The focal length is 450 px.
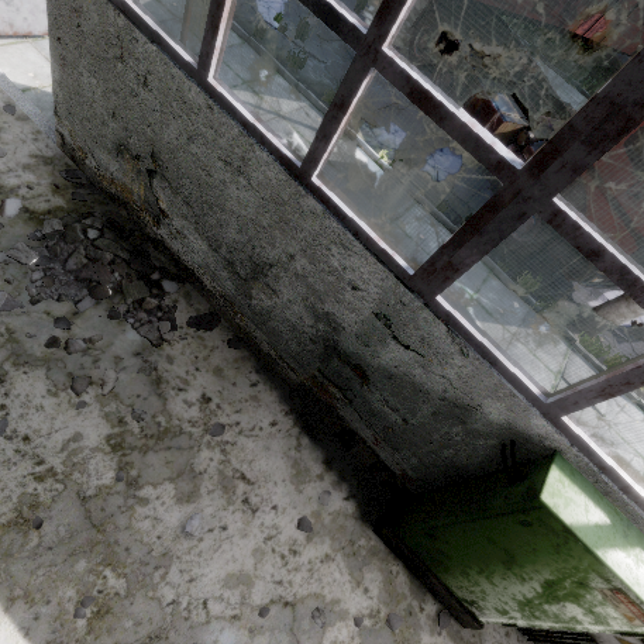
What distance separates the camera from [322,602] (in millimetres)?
4845

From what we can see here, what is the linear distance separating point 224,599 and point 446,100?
15.5 feet

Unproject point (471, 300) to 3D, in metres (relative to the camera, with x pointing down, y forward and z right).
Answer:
(-0.41, 8.14, 2.69)

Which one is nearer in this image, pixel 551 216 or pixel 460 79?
pixel 551 216

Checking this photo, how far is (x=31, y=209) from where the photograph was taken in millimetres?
5473

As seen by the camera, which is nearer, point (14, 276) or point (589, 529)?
point (589, 529)

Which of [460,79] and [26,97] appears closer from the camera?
[26,97]

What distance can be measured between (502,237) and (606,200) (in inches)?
227

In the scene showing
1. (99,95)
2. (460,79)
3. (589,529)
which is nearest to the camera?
(589,529)

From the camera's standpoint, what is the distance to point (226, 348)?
5.68 meters

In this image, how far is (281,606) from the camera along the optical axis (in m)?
4.68

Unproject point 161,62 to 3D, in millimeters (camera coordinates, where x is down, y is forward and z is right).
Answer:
(-2382, 3934, -1471)

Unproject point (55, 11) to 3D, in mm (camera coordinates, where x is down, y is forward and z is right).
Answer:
(-3249, 4437, -2785)

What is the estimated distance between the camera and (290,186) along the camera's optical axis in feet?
12.6

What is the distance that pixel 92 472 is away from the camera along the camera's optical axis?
4516 millimetres

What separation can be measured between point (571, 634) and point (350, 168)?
24.5ft

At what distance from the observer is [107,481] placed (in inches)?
179

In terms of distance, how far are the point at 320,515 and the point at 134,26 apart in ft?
17.4

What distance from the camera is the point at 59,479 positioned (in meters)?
4.39

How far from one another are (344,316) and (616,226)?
5.59 meters

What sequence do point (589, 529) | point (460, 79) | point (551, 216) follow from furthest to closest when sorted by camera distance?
point (460, 79)
point (589, 529)
point (551, 216)

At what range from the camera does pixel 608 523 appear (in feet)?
11.7

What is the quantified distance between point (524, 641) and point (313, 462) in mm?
3165
